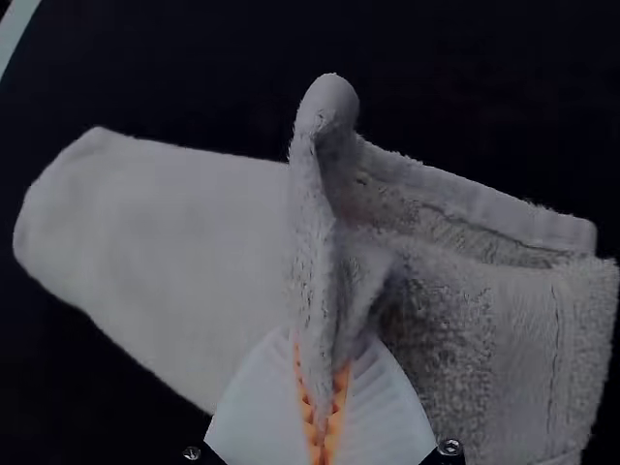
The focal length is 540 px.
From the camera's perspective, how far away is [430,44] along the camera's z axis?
23.0 cm

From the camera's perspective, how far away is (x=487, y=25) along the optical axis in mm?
216

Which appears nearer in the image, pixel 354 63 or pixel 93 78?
pixel 354 63

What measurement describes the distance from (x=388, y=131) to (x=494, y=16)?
78 mm

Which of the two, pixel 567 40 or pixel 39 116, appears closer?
pixel 567 40

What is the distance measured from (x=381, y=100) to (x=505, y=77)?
59mm

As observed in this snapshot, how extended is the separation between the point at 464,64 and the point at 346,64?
62 mm

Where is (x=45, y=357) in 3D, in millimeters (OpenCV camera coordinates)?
(-192, 80, 322)

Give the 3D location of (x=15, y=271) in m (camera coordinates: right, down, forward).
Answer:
(-0.250, 0.023, 0.374)

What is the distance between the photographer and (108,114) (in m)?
0.35

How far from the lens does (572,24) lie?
194 millimetres

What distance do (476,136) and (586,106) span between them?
0.05 metres

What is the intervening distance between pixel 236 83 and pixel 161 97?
66mm

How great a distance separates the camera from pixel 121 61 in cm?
36.7

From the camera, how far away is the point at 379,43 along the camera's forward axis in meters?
0.24

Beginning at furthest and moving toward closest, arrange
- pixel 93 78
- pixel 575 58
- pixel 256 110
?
pixel 93 78 → pixel 256 110 → pixel 575 58

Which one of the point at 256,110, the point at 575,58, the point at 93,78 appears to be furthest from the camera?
the point at 93,78

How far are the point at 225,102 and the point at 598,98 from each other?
0.657 ft

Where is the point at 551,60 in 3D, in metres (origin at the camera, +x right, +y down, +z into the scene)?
(0.101, -0.079, 0.196)

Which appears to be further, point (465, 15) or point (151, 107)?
point (151, 107)

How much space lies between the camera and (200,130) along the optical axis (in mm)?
294

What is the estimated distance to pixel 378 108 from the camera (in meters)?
0.23

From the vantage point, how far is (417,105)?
0.736 feet
